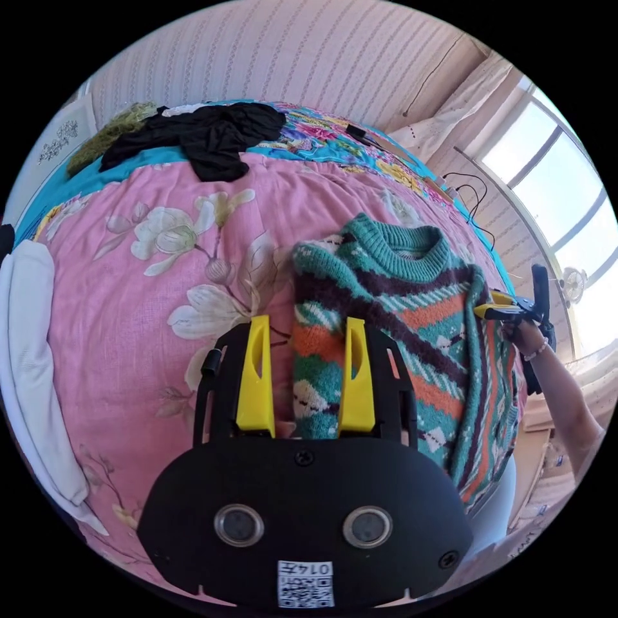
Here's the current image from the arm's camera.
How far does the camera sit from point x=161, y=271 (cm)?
Estimated at 16.7cm.

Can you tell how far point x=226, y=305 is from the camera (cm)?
Point x=226, y=305 sits about 18.8cm away.

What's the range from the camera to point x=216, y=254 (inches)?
8.0in from the camera.

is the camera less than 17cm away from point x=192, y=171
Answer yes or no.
no

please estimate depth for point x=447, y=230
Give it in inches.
18.9in from the camera.

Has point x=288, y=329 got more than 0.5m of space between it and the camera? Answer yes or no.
no

